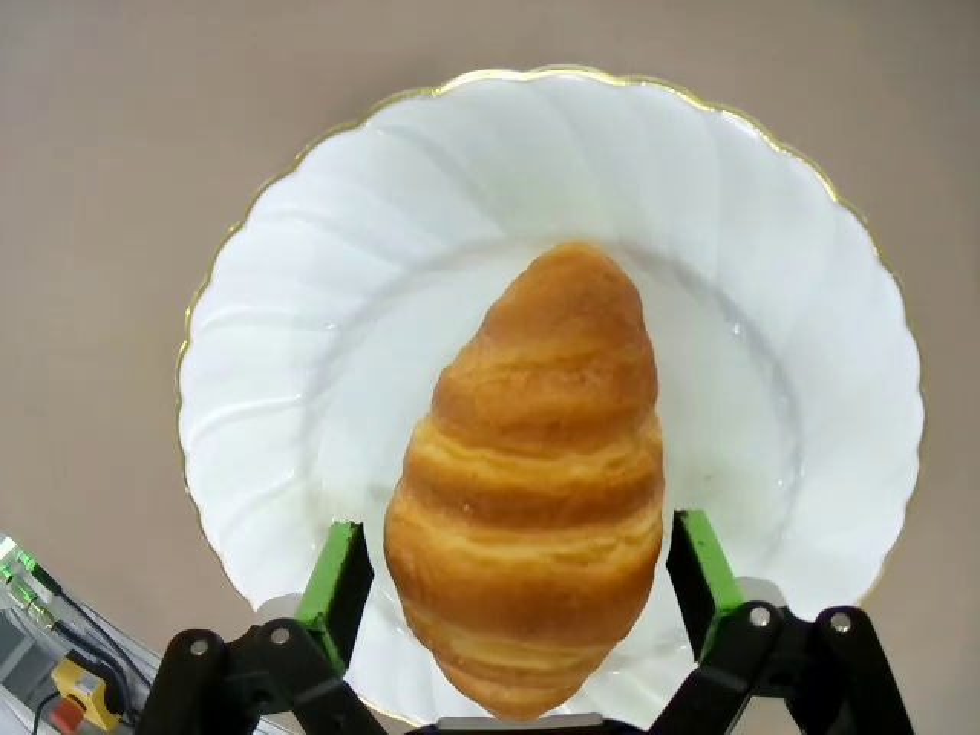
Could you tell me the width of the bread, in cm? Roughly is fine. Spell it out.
six centimetres

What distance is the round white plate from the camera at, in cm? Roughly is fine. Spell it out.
thirteen centimetres

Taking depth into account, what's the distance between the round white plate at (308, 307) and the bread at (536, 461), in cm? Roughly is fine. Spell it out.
seven centimetres

